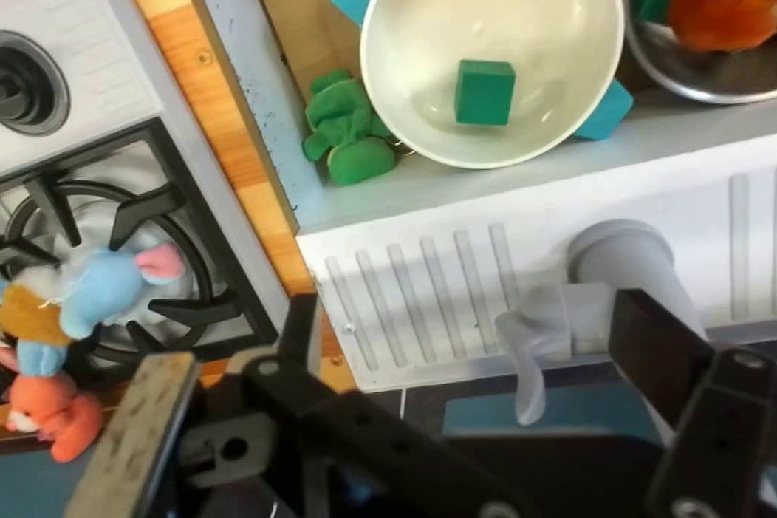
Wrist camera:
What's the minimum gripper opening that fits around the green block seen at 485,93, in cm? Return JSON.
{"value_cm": 3.1}

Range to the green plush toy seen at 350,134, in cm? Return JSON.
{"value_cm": 33.3}

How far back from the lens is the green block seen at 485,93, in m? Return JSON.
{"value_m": 0.304}

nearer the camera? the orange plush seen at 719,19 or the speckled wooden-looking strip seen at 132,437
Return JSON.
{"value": "speckled wooden-looking strip"}

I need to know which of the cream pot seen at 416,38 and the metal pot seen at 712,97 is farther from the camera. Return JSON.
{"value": "cream pot"}

